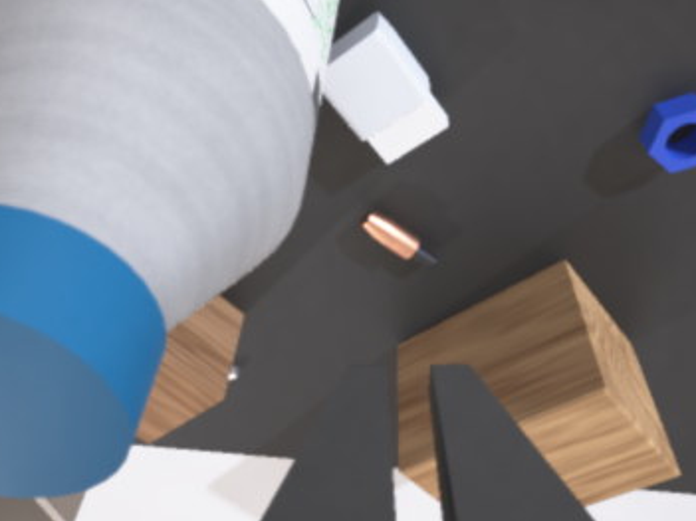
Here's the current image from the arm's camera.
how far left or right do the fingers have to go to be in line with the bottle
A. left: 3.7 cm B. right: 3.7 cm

A. left: 3.7 cm

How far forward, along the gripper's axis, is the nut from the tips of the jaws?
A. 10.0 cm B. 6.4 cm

A. 10.0 cm

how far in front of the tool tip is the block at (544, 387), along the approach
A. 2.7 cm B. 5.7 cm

B. 5.7 cm

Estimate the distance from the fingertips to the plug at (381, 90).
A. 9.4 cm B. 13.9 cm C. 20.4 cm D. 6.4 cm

A. 9.4 cm

